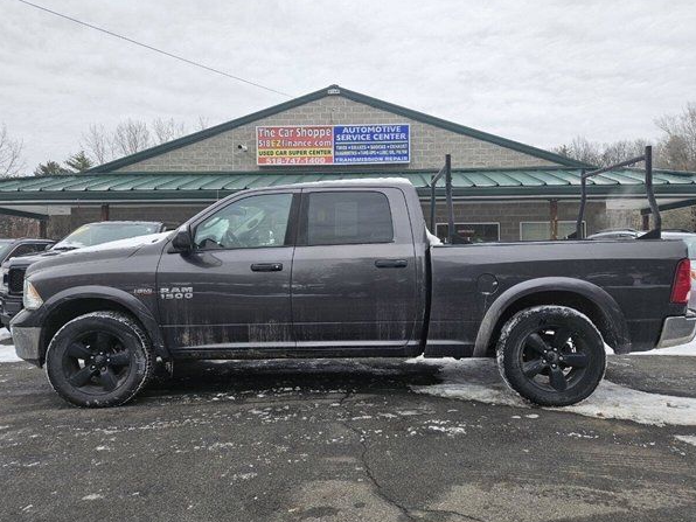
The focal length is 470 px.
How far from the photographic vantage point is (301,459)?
3.01 metres

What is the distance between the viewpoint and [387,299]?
3975 millimetres

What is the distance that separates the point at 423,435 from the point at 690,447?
5.76 ft

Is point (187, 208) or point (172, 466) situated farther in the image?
point (187, 208)

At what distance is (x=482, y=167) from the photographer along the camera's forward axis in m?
14.8

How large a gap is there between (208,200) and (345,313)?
9.72 m

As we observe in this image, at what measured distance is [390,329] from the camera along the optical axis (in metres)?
4.01

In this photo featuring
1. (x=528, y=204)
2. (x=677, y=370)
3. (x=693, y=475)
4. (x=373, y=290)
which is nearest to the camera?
(x=693, y=475)

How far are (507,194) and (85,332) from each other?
10.5m

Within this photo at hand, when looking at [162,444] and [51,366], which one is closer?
[162,444]

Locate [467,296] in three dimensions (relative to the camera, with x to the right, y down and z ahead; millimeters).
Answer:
(996, 290, 3935)

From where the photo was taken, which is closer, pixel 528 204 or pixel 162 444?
pixel 162 444

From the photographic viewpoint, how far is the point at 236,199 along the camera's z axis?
4.25 metres

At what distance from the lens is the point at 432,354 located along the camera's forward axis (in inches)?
159

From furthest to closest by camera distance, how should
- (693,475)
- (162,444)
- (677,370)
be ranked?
1. (677,370)
2. (162,444)
3. (693,475)

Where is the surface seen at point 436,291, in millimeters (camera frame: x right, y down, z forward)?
(737, 252, 3950)

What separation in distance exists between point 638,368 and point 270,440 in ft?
14.2

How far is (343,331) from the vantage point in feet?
13.2

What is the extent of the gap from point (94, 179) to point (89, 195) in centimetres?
225

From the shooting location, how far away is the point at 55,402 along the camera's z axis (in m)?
4.37

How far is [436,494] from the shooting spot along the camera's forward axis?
8.47ft

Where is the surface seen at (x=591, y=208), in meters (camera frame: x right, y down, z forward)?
(7.66, -1.66, 14.80)

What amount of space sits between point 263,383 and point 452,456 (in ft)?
7.51
